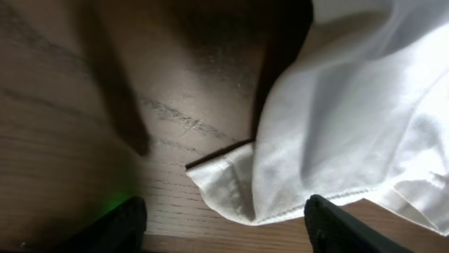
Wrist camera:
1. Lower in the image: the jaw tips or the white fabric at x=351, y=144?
the jaw tips
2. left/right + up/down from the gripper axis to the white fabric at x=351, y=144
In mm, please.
60 mm to the right and 18 mm up
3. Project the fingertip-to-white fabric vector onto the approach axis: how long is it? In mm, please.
~21 mm
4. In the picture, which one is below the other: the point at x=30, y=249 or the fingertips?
the point at x=30, y=249
